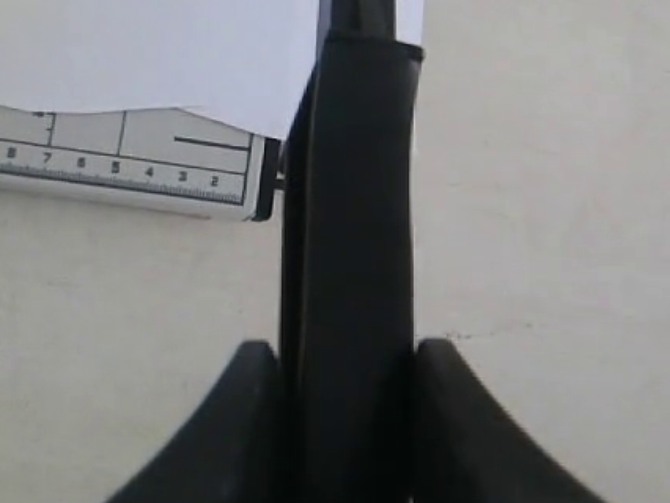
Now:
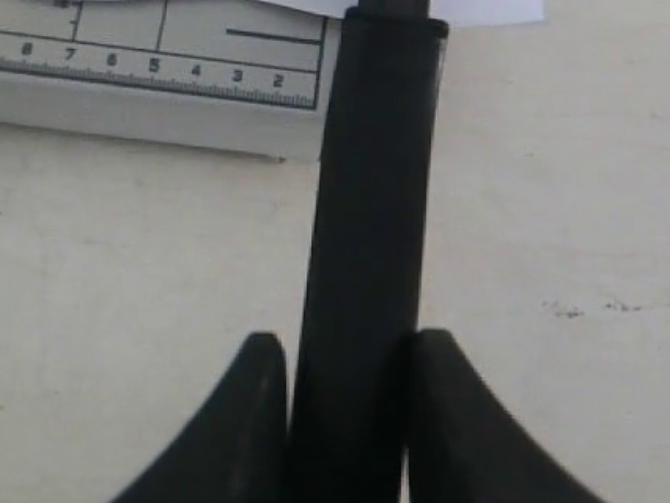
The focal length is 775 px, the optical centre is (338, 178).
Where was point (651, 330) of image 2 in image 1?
hidden
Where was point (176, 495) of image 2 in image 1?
on the gripper
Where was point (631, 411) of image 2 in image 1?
hidden
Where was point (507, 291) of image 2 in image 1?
hidden
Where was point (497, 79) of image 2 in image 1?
hidden
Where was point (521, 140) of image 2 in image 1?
hidden
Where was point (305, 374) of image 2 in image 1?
on the gripper
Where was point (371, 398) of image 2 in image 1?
on the gripper
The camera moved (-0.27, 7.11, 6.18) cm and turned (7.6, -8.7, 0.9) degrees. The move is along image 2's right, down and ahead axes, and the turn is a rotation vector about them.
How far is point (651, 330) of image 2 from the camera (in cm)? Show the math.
Match in image 1: hidden, so can't triangulate
Estimated depth ≈ 21.1 cm
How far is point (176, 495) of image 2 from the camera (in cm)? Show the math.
Match in image 1: it moves with the camera, so can't triangulate
Estimated depth ≈ 7.3 cm
